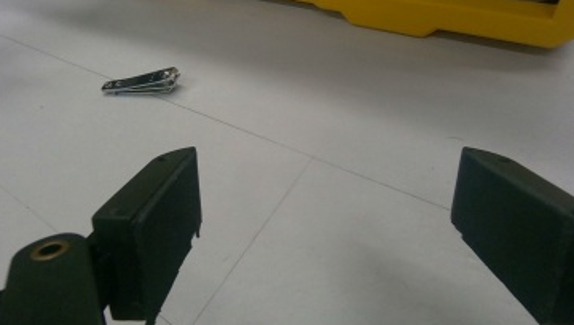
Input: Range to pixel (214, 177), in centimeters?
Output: Pixel (214, 177) sits about 17.0 cm away.
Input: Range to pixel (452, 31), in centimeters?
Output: Pixel (452, 31) sits about 19.6 cm away.
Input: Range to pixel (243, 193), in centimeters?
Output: Pixel (243, 193) sits about 16.1 cm away.
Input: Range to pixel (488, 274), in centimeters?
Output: Pixel (488, 274) sits about 12.2 cm away.
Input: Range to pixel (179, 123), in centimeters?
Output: Pixel (179, 123) sits about 19.9 cm away.
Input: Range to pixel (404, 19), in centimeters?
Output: Pixel (404, 19) sits about 20.6 cm away.
